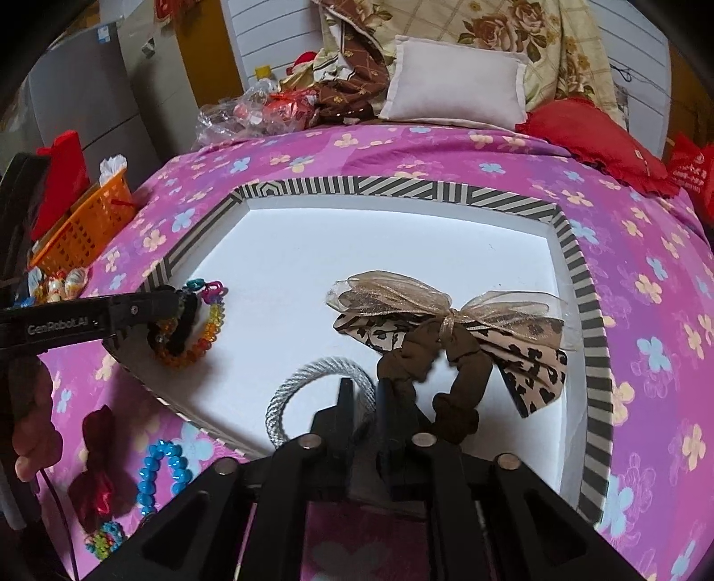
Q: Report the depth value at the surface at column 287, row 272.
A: approx. 21.3 cm
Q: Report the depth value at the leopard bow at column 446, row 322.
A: approx. 12.9 cm
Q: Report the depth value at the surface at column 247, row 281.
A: approx. 21.5 cm
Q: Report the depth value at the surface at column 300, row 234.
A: approx. 24.2 cm
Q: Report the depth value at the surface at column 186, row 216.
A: approx. 31.5 cm
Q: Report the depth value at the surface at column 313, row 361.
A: approx. 16.1 cm
